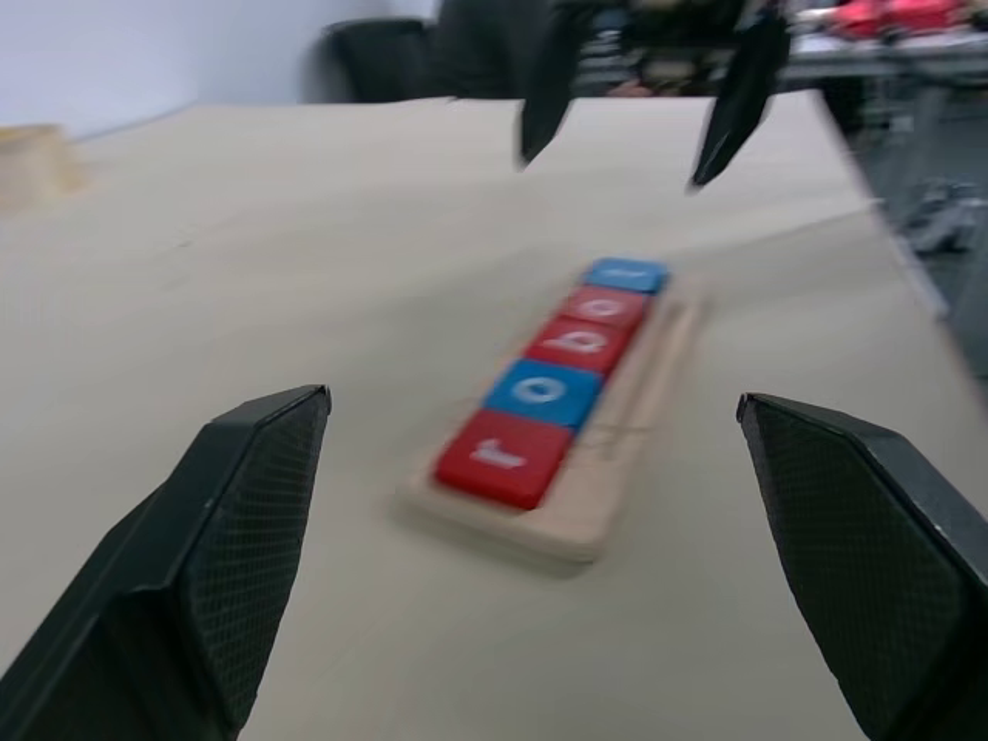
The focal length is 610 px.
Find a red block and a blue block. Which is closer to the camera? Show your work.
Red block: at (502, 459), depth ≈ 16.5 cm
Blue block: at (547, 392), depth ≈ 18.9 cm
Depths: 16.5 < 18.9
Closer to the camera: red block
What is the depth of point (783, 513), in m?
0.089
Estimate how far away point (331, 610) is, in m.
0.127
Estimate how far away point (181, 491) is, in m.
0.064
